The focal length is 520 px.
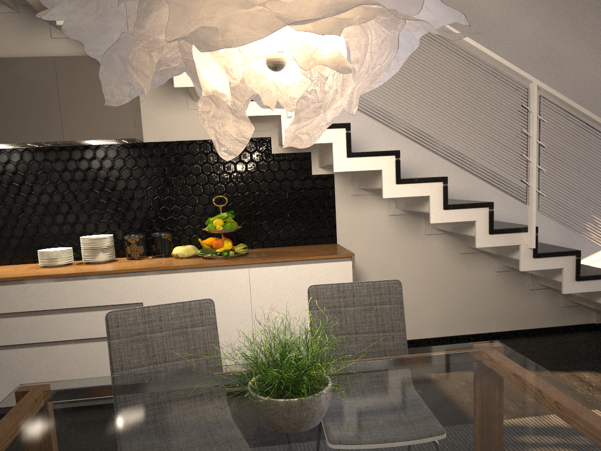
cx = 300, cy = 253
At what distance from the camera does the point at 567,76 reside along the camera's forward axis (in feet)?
13.4

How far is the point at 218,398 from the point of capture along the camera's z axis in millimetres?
1640

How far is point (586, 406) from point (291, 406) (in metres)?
0.83

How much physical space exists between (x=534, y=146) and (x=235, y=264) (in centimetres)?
197

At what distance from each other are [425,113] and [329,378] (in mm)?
2068

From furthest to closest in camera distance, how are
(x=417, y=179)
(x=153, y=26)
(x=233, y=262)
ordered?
(x=233, y=262), (x=417, y=179), (x=153, y=26)

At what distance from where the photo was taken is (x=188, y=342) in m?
2.11

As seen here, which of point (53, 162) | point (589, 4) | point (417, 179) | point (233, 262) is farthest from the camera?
point (589, 4)

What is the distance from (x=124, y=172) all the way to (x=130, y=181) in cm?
7

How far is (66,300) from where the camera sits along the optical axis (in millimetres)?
3243

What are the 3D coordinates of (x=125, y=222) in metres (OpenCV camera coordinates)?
(-1.28, -0.23, 3.80)

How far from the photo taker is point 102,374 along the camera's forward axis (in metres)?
3.33

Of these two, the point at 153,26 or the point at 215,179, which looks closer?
the point at 153,26

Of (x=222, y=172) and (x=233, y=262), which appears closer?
(x=233, y=262)

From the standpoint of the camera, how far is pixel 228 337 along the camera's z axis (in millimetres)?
3403

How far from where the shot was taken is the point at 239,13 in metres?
1.02

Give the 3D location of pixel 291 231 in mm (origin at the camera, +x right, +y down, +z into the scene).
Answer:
(-65, -176, 3963)

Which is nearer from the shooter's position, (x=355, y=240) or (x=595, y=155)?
(x=595, y=155)

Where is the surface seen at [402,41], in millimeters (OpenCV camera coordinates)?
(292, -605, 1484)

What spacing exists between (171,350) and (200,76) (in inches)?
44.4

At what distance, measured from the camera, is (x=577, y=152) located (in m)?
3.18

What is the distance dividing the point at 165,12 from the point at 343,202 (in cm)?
285

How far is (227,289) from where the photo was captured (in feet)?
11.0
